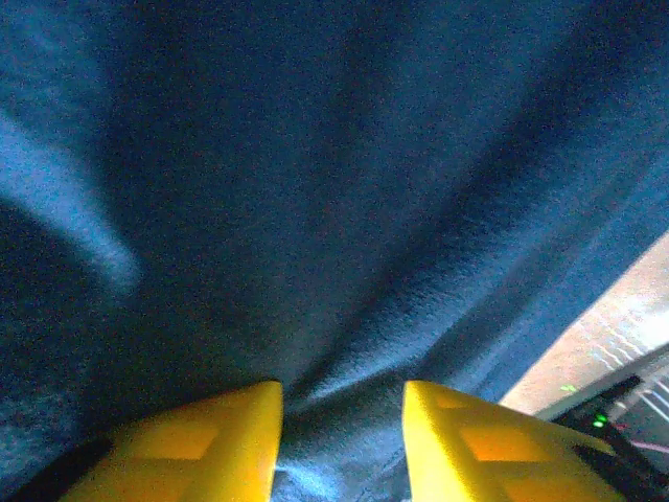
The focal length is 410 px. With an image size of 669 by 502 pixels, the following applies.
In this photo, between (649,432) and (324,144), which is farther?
(649,432)

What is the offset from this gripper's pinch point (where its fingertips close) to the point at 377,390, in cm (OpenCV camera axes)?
(1.0, 0.3, 1.4)

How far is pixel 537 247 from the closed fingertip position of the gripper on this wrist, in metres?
0.063

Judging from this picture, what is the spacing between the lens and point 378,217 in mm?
77

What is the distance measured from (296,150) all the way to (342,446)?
88 millimetres

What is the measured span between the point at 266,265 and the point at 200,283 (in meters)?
0.011

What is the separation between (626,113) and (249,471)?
0.109m

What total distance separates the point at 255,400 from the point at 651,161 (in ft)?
0.391

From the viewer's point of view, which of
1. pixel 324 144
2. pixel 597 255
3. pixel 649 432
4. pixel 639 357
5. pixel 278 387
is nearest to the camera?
pixel 324 144

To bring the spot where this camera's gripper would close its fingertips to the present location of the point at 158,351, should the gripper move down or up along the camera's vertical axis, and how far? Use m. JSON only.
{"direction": "up", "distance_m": 0.017}

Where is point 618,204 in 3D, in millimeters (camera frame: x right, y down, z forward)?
(82, -13, 116)

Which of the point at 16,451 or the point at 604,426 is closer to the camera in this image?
the point at 16,451

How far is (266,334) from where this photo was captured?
7.9 centimetres

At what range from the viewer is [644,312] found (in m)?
0.240

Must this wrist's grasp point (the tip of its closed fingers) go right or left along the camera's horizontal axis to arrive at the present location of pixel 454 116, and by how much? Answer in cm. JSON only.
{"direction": "right", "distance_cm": 2.0}

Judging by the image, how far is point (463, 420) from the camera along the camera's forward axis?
0.070 m

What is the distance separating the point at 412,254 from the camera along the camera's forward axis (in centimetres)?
8.9

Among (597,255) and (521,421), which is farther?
(597,255)

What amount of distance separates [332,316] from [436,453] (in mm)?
33

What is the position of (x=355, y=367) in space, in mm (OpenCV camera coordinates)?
(5, 28, 97)

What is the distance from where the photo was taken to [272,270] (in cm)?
7.1

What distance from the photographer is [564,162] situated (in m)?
0.094

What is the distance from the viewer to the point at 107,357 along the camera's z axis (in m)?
0.064

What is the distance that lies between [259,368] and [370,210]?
3.9 centimetres

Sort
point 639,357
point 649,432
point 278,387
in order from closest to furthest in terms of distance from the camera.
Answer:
point 278,387
point 639,357
point 649,432

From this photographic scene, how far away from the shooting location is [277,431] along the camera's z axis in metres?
0.086

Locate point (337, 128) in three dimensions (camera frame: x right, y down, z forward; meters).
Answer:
(0.000, -0.018, 0.061)
